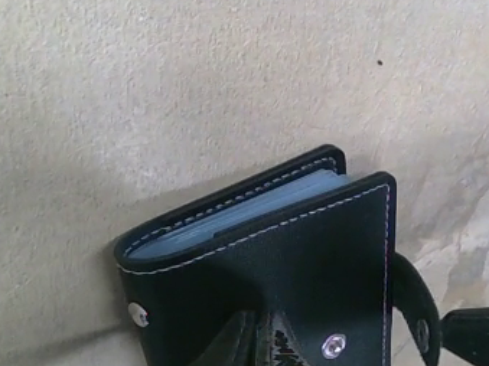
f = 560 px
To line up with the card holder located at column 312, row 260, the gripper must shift right.
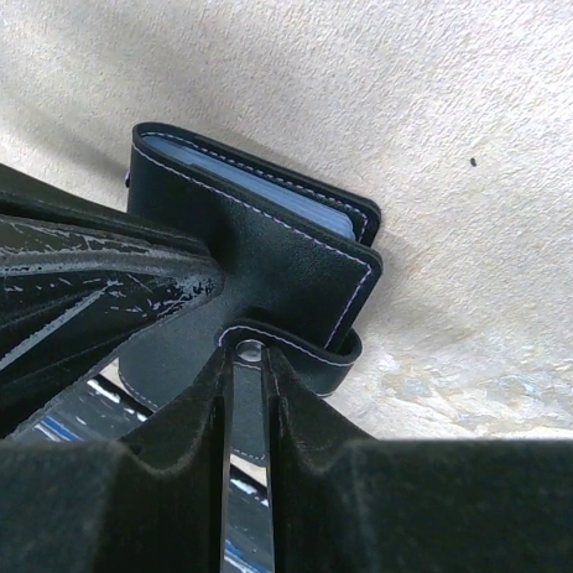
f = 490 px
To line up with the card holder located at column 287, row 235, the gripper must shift right.
